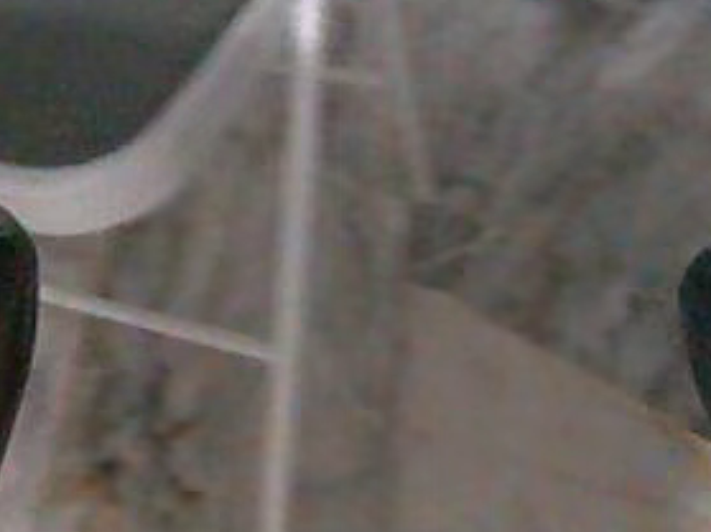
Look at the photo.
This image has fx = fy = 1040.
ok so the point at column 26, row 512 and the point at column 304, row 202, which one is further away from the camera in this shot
point at column 26, row 512

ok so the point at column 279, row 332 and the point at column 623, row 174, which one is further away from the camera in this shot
point at column 623, row 174

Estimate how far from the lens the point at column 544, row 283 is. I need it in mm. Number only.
926

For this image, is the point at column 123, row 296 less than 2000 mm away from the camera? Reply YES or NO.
YES

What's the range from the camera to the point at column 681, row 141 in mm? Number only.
1017

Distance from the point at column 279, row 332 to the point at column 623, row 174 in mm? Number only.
449

